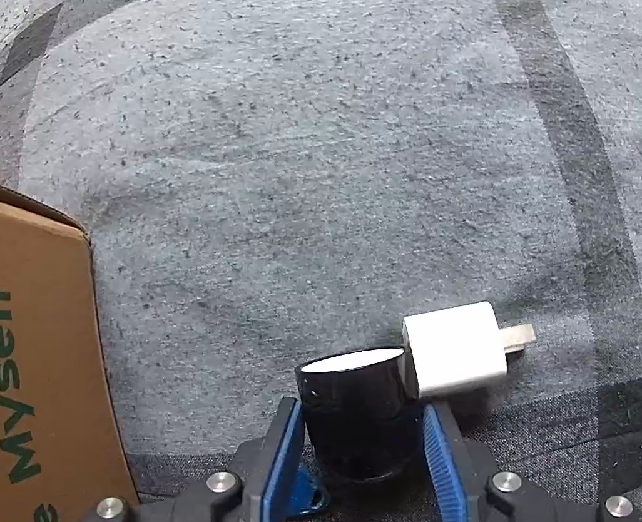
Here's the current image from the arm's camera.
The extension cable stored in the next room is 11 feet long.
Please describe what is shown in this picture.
The picture shows a gripper with blue pads around a black cup, beside a white plug adapter and a brown cardboard box, on a grey cloth with darker stripes.
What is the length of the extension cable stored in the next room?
11 feet
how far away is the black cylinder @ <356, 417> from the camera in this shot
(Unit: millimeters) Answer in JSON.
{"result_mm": 106}
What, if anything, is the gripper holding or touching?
The gripper appears to have a black cup with a white interior between its jaws.
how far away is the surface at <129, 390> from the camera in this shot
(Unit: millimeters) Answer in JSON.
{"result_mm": 146}
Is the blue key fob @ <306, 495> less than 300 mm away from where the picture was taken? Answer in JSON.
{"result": true}
